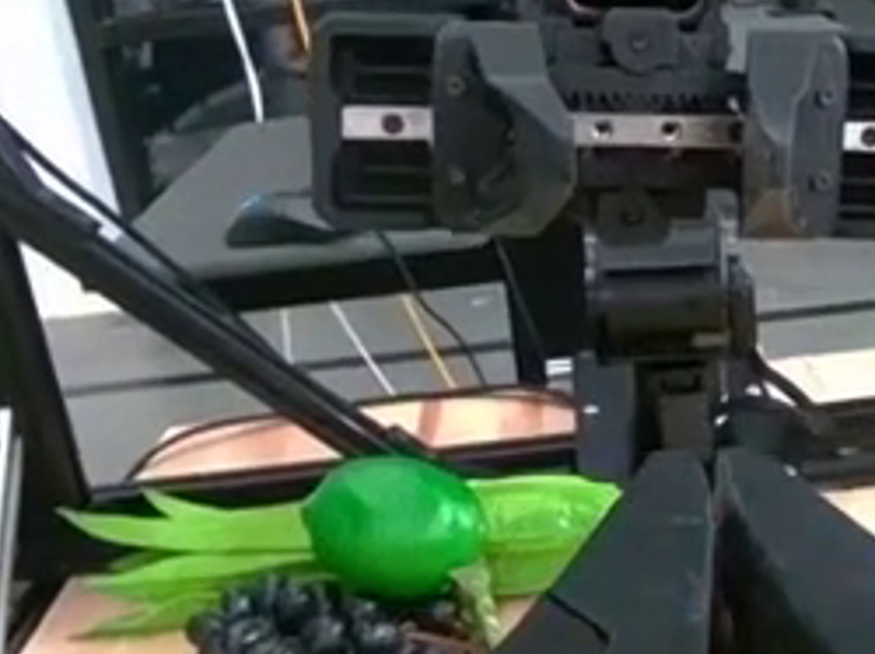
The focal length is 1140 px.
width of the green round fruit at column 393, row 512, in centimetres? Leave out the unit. 8.2
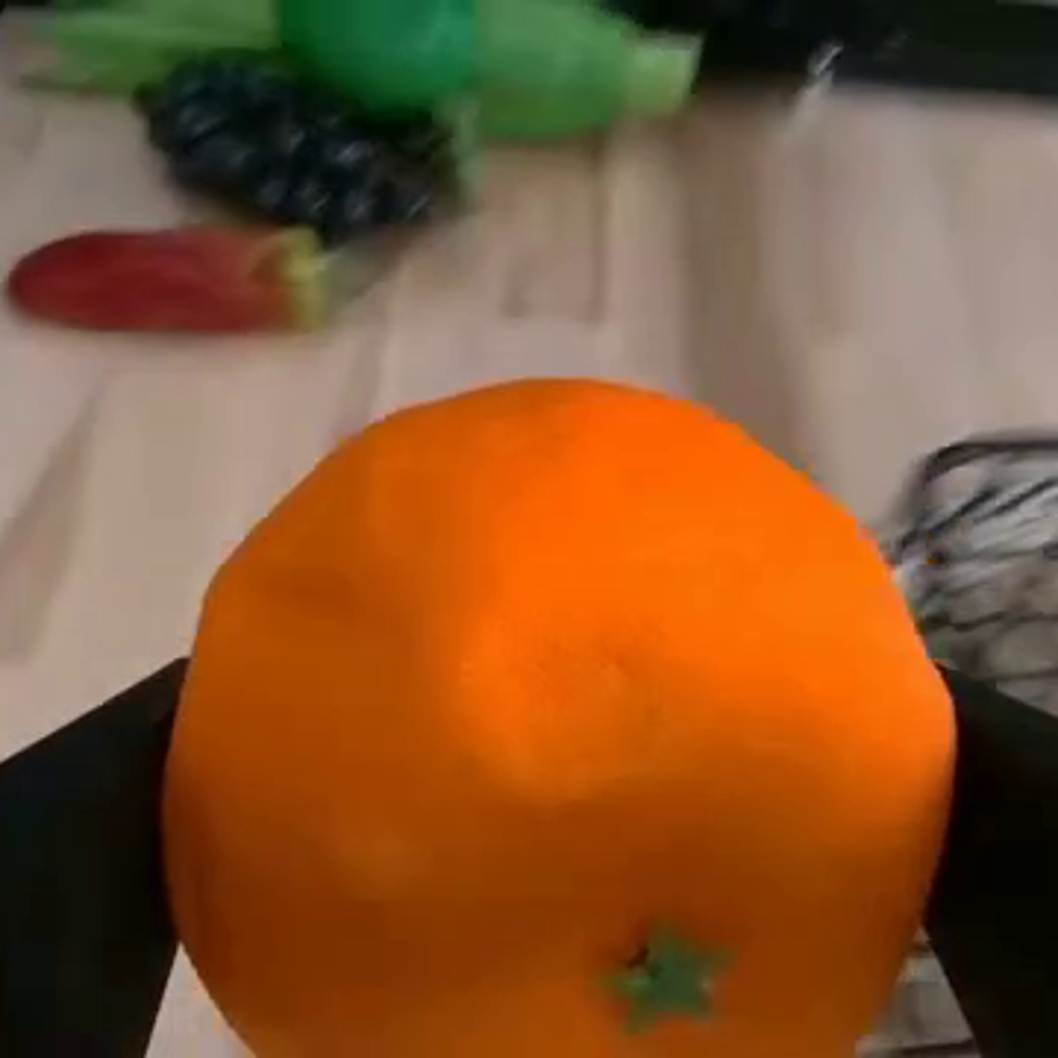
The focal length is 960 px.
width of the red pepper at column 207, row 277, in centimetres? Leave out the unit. 3.7
